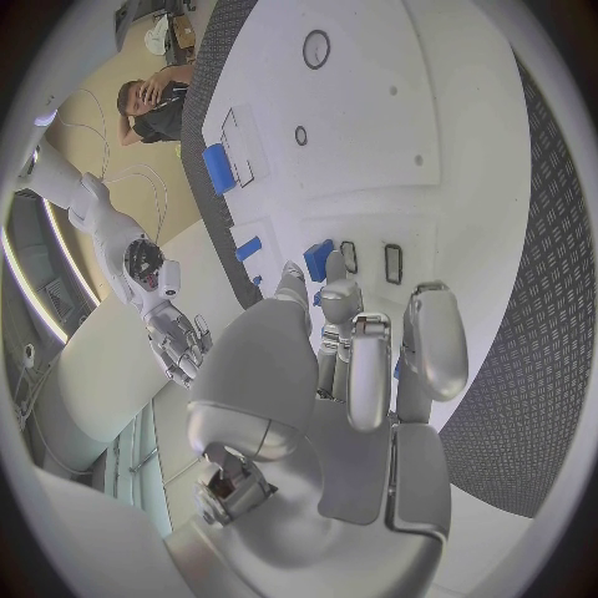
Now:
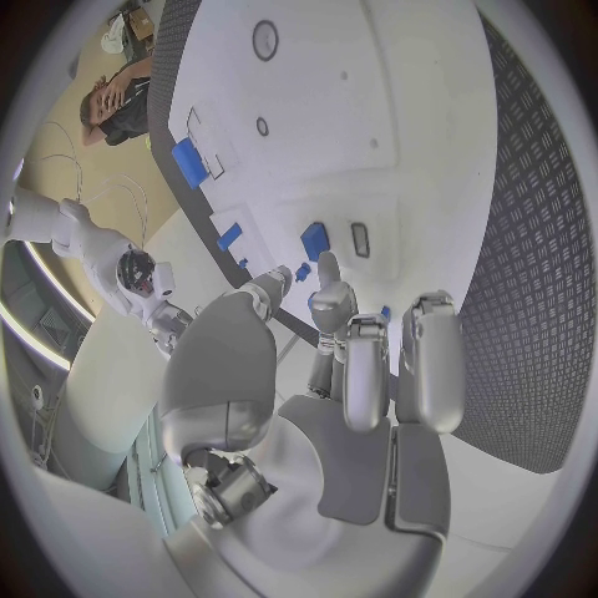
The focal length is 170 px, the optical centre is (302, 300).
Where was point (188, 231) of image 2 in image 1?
[205, 243]
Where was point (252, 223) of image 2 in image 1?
[273, 239]
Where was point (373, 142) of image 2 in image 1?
[417, 159]
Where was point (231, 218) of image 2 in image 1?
[251, 231]
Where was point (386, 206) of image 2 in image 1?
[424, 228]
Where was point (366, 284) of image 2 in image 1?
[391, 315]
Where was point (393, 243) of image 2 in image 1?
[427, 269]
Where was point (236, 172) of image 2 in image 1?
[264, 183]
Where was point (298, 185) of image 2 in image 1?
[331, 200]
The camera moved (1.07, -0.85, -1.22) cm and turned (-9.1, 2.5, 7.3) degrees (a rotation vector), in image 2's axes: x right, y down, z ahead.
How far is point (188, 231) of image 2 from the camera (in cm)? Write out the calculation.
Match in image 1: (205, 243)
Lens distortion: too large to triangulate
Depth by eye ≈ 115.8 cm
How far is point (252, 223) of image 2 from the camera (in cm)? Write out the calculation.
Match in image 1: (273, 239)
Lens distortion: too large to triangulate
Depth by eye ≈ 20.3 cm
